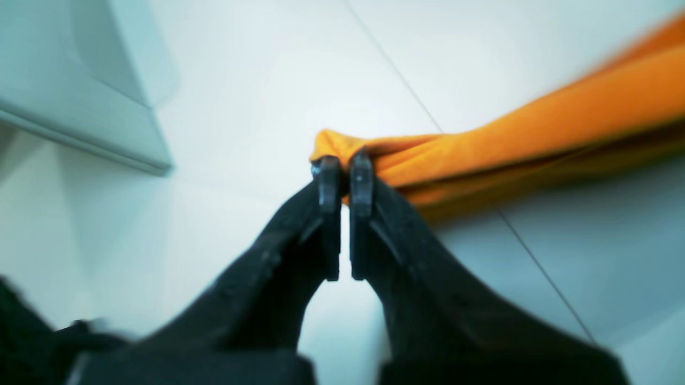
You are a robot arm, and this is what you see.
camera-to-point at column 555, row 53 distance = 293 mm
closer: the point at column 626, row 318 or the point at column 182, row 263 = the point at column 626, row 318
range to the point at column 301, row 29 = 386 mm
est. distance the point at column 555, row 53 to the point at column 86, row 41 = 554 mm
